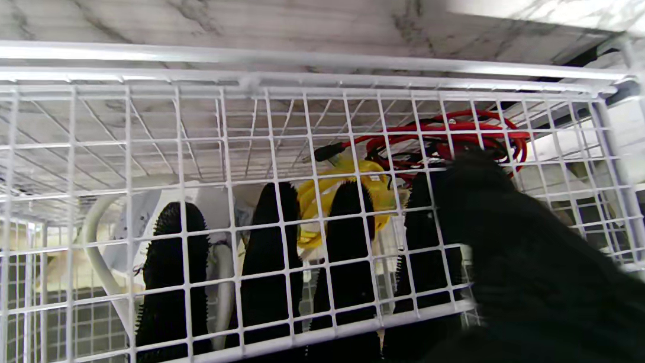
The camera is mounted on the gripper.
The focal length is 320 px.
(1) From the camera's viewpoint, is point (235, 5) closer in than point (623, 10)?
Solution: Yes.
(2) Depth to point (543, 48), please.
Solution: 15.3 centimetres.
(3) Need the farther of point (36, 21) and point (644, 151) from the camera.
Solution: Point (644, 151).
